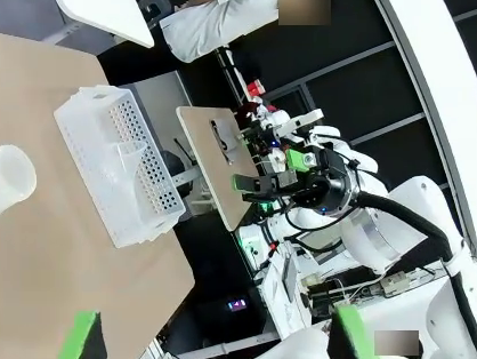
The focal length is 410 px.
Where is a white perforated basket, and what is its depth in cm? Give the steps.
Pixel: (107, 165)
Endpoints: (85, 88), (155, 238)
Size in the image = √((155 − 85)² + (238 − 88)²) = 166 px
Physical size ≈ 29.0 cm
Distance = focal length × physical size ÷ size in the image = 410 × 29.0 ÷ 166 = 71.6 cm
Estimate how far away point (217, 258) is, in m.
2.018
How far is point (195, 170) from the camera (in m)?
1.787
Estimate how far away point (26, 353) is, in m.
0.431
